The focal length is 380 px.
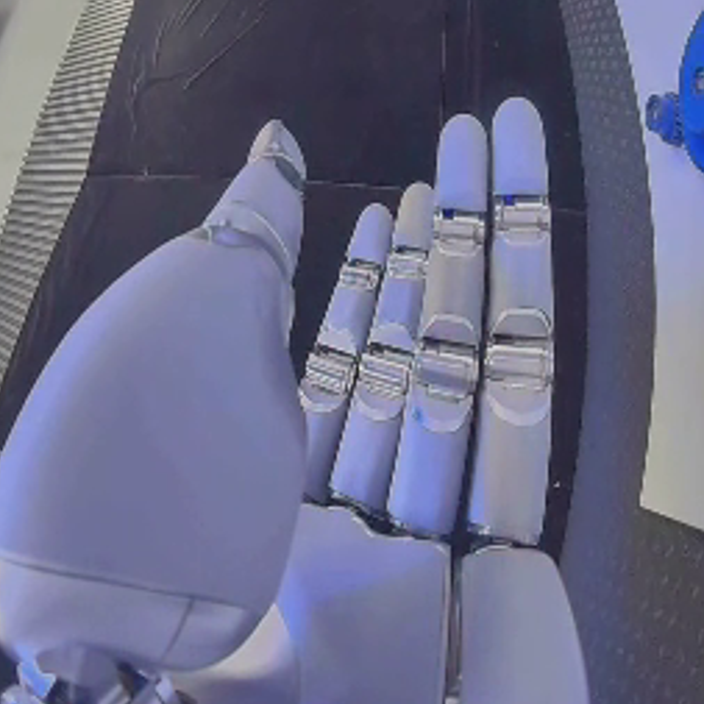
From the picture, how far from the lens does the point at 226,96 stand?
810mm

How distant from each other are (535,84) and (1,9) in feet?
8.687

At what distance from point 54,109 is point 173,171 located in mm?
938

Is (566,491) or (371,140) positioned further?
(371,140)

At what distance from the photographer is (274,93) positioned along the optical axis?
775 mm

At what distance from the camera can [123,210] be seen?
848 mm

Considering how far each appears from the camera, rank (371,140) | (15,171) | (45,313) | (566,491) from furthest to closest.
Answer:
(15,171) → (45,313) → (371,140) → (566,491)

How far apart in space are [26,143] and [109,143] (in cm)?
78.4

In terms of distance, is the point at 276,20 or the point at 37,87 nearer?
the point at 276,20

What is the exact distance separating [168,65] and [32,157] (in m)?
0.844

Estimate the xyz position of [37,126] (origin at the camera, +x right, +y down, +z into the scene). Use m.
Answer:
(-1.351, -0.776, 1.126)

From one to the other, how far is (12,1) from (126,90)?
1.541 metres

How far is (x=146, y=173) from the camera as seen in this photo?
84.3 cm

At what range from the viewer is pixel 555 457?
0.595 metres

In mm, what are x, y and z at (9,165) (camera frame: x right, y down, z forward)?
(-1513, -644, 1123)

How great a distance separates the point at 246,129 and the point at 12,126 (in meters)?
1.423

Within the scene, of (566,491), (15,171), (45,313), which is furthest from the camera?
(15,171)

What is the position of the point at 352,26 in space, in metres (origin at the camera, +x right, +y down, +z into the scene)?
(0.030, -0.591, 0.744)

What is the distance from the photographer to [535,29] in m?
0.647

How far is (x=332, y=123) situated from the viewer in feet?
2.409

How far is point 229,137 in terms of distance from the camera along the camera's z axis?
0.791m

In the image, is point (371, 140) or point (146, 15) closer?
point (371, 140)

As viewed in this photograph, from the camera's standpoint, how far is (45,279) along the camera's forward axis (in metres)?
0.891
